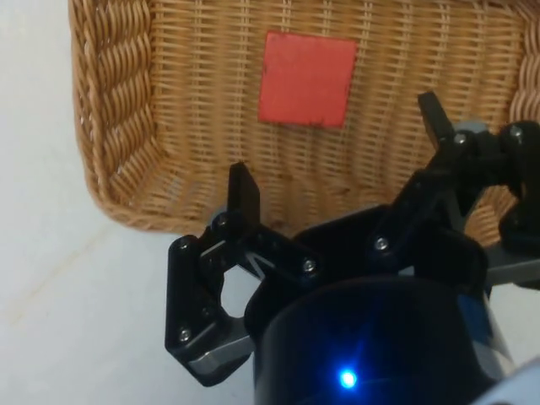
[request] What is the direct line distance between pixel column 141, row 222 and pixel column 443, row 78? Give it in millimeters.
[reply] 218
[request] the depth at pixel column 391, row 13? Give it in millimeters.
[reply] 324
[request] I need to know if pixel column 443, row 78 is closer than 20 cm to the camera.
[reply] No.
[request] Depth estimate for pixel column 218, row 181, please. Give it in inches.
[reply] 14.4
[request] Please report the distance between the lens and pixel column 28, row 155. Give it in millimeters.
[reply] 388
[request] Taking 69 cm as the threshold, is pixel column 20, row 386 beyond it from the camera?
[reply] No.
